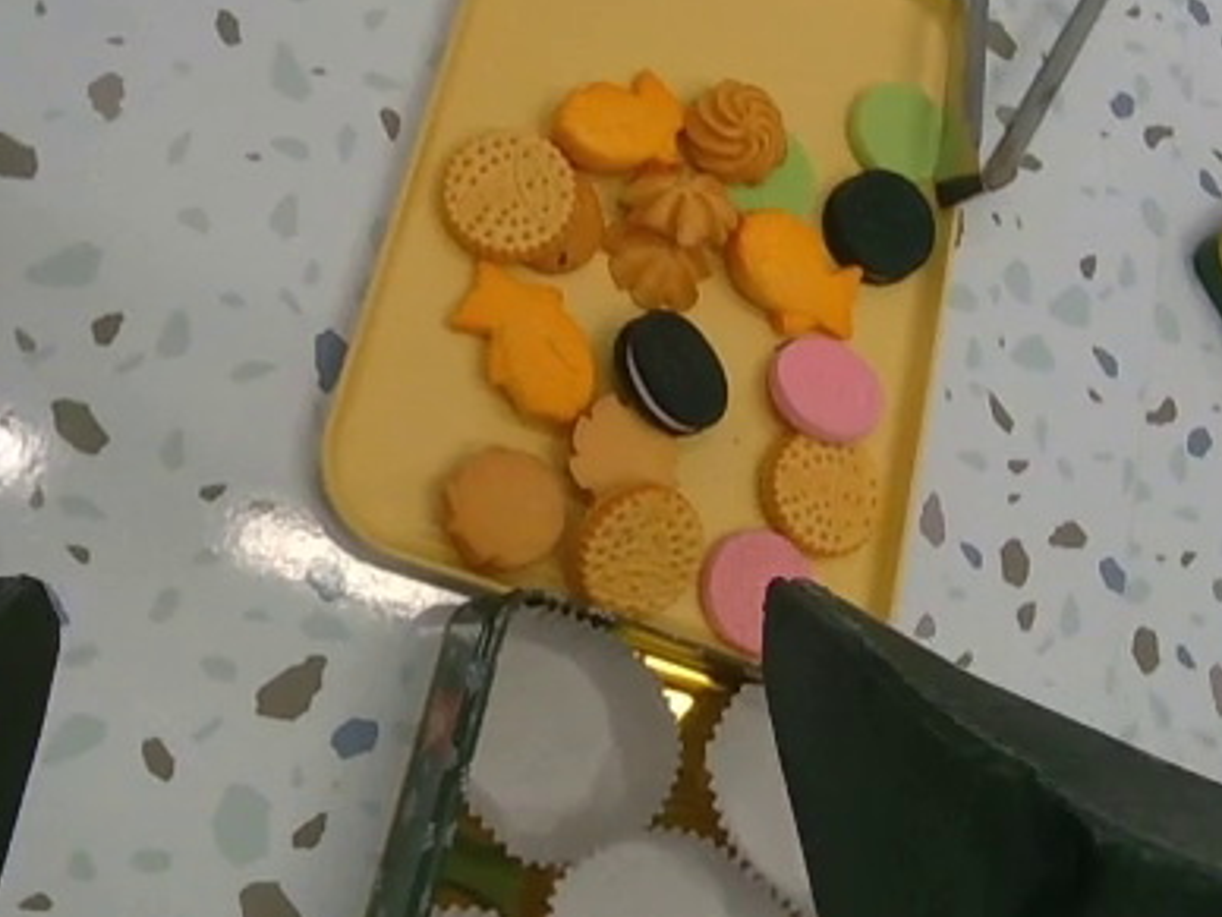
Q: Of the two sideways gaps around the pink cookie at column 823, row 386, is the gap to the left border the larger one?
A) no
B) yes
A: B
Q: The pink cookie sits toward which compass direction, east or west, if this photo was taken with the camera level and looking south?
A) east
B) west
A: B
